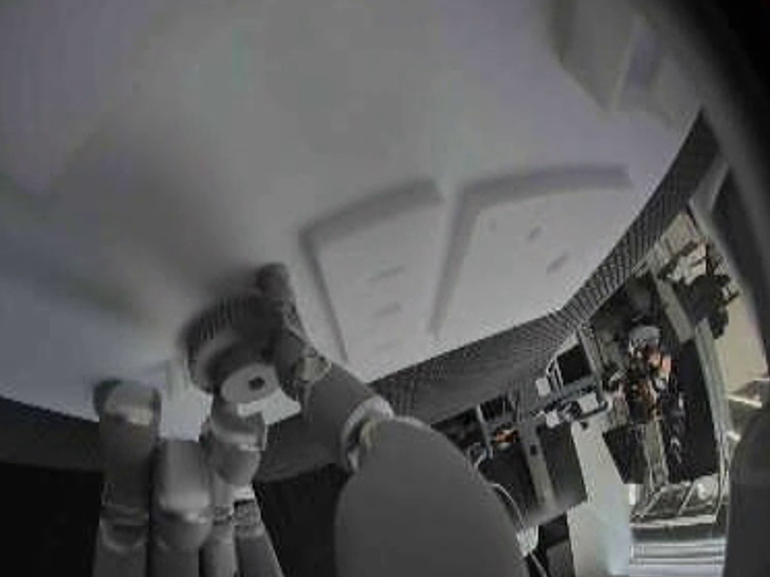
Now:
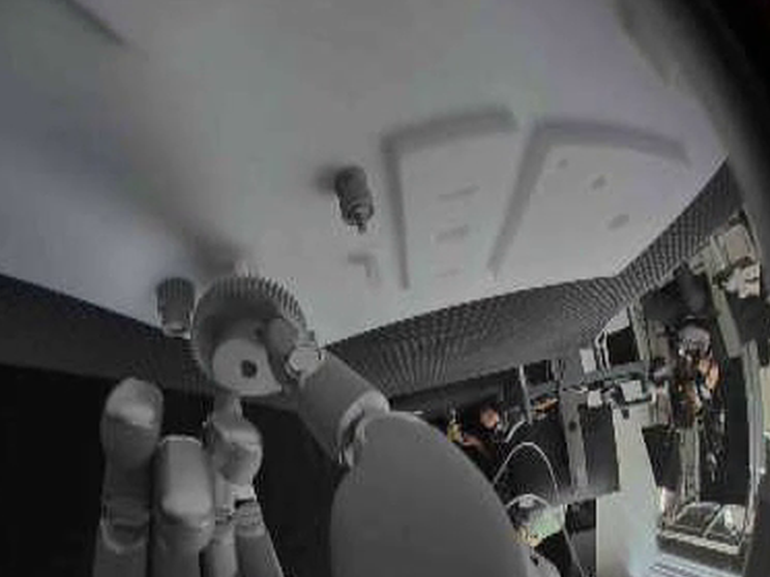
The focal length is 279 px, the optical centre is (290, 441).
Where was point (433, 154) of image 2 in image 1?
[354, 241]
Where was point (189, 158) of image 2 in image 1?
[107, 275]
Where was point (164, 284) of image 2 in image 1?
[102, 388]
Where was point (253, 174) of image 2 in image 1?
[173, 284]
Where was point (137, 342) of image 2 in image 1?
[85, 436]
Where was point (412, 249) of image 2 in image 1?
[346, 331]
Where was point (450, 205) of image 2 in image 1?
[379, 286]
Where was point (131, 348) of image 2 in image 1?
[80, 441]
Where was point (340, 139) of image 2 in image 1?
[256, 240]
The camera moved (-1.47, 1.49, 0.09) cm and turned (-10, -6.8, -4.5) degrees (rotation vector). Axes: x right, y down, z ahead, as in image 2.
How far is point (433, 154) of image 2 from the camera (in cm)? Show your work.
Same point in image 1: (354, 241)
Lens distortion: too large to triangulate
Estimated depth ≈ 7.3 cm
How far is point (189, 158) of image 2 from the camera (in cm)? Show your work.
Same point in image 1: (107, 275)
Lens distortion: too large to triangulate
Estimated depth ≈ 7.3 cm
